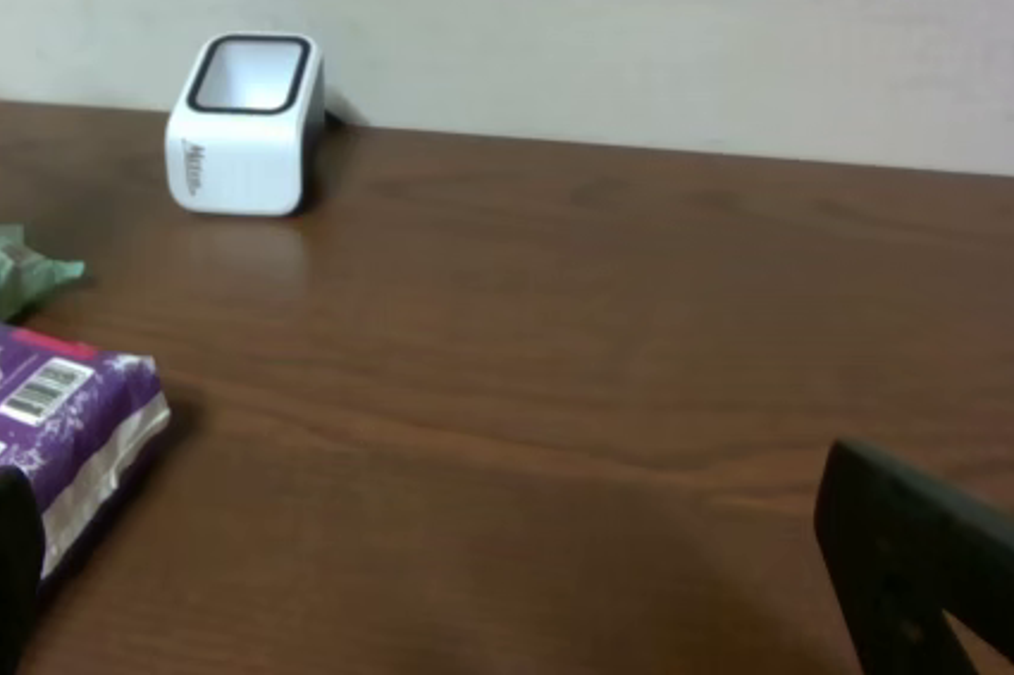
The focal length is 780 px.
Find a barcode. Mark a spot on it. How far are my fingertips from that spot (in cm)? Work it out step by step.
Where the fingertips would meet: at (409, 526), depth ≈ 9.5 cm
Barcode: at (65, 375), depth ≈ 28.2 cm
Ahead = object depth − fingertip depth = 28.2 − 9.5 = 18.7 cm
Right of the fingertips ≈ -12.6 cm
Down from the fingertips ≈ 1.4 cm
Total distance = √(ahead² + right² + down²) = √(18.7² + (-12.6)² + 1.4²) = 22.6 cm
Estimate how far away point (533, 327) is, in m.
0.400
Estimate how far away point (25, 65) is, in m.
0.657
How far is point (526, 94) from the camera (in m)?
0.587
